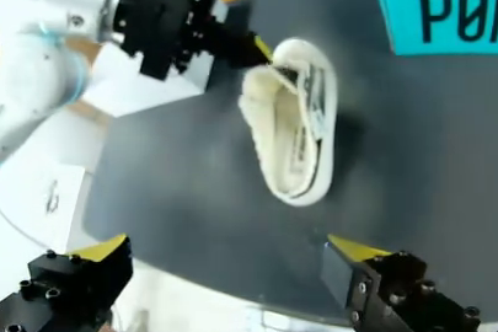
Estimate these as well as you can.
Could you tell me whether the shoe would fit into a gap 7.5 cm wide?
(A) No (B) Yes
Answer: A
distance camera the shoe
(A) 12 cm (B) 17 cm (C) 24 cm (D) 34 cm
Answer: D
